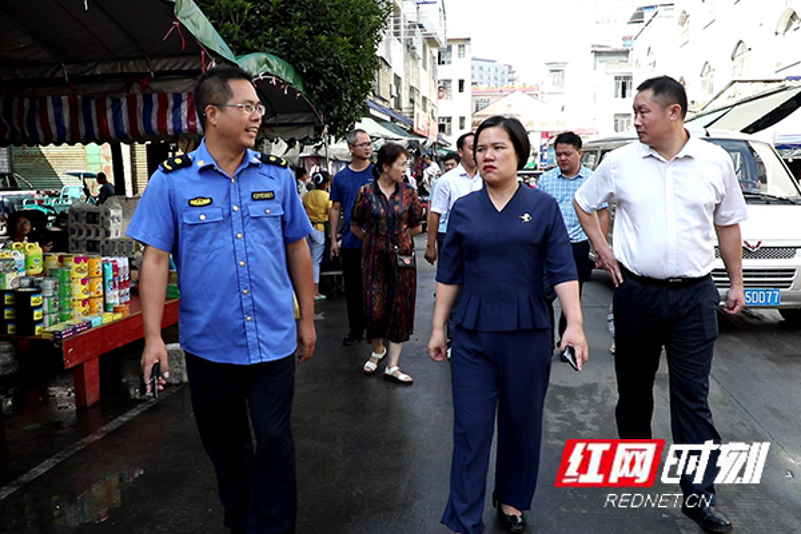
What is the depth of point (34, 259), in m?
4.930
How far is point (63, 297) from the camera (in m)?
4.879
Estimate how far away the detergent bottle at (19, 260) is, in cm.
482.8
